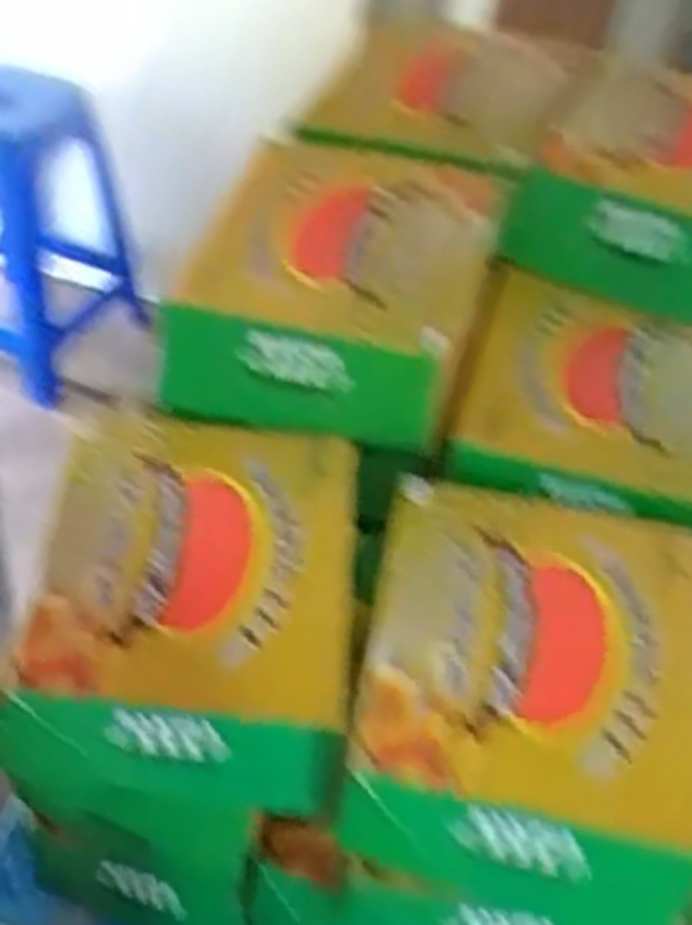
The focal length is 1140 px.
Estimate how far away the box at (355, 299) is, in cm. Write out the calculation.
Opposite edges: (181, 272), (473, 325)
Real size: about 14.4 cm
Apparent size = sqrt((473 - 181)^2 + (325 - 272)^2) = 297 px
Depth = focal length * real size / apparent size = 1140 * 14.4 / 297 = 55.3 cm
